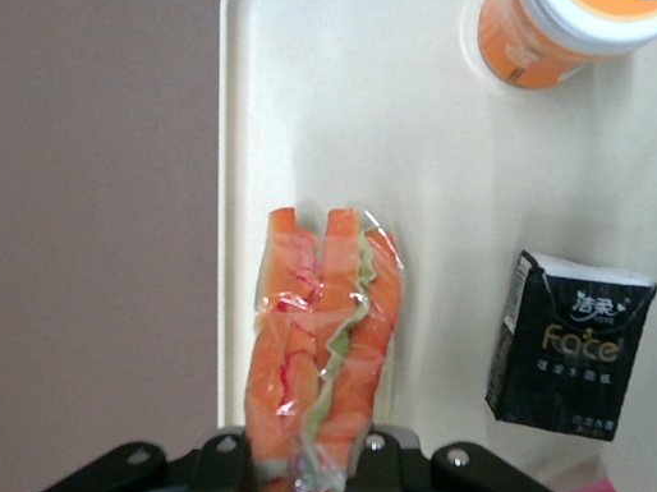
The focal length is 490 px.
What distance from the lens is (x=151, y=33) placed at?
227 mm

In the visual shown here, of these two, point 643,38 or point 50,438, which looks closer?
point 643,38

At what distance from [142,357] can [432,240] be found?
0.502 feet

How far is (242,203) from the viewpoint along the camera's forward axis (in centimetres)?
23.2

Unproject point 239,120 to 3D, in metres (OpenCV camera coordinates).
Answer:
(-0.040, -0.057, 0.226)

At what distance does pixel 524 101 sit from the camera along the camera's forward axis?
0.699 ft

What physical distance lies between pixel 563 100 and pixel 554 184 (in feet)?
0.12

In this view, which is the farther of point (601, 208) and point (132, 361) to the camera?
point (132, 361)

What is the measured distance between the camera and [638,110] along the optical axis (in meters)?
0.21

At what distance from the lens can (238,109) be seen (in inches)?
8.88

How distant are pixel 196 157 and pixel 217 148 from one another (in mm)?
11

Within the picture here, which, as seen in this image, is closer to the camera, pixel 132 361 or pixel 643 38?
pixel 643 38

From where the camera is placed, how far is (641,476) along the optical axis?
23.2cm

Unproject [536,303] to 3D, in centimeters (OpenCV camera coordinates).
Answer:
(8.5, 2.4, 19.8)

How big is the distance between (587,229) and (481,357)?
7.7 cm

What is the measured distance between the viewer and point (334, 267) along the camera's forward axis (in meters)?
0.17

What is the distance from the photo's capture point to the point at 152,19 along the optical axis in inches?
8.89

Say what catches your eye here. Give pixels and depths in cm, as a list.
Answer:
- sandwich [322, 346]: 14.2 cm
- black carton [571, 344]: 19.7 cm
- tray [322, 91]: 22.1 cm
